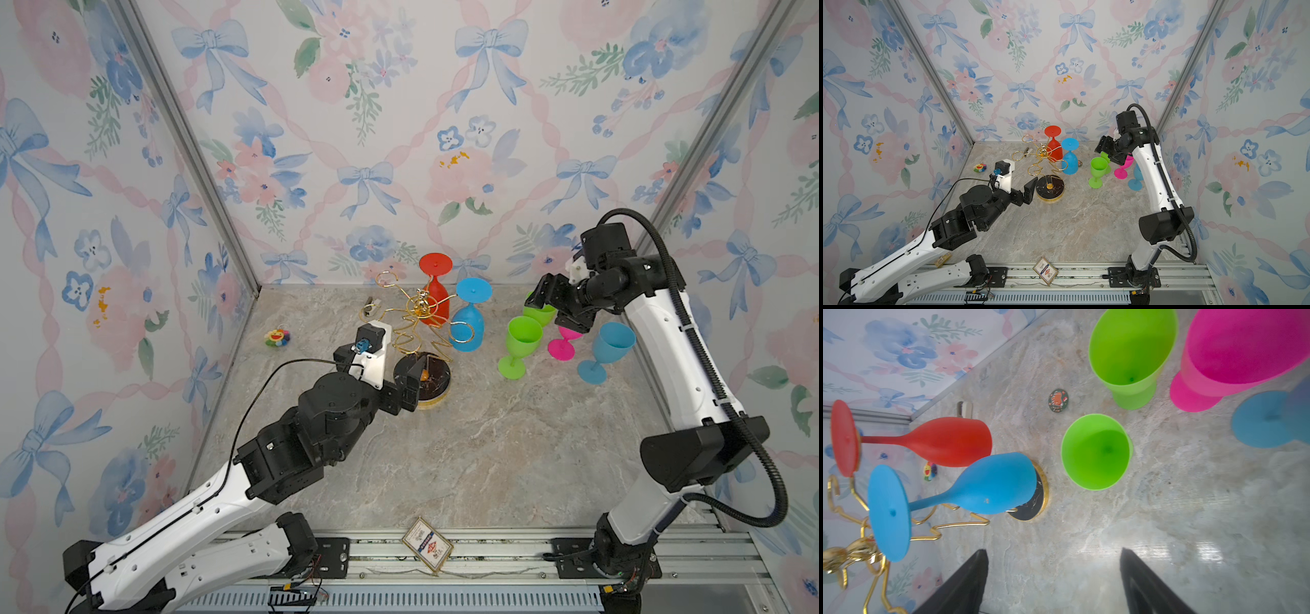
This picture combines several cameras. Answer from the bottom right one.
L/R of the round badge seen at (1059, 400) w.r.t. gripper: Right.
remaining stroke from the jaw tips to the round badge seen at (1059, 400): 34.1 centimeters.
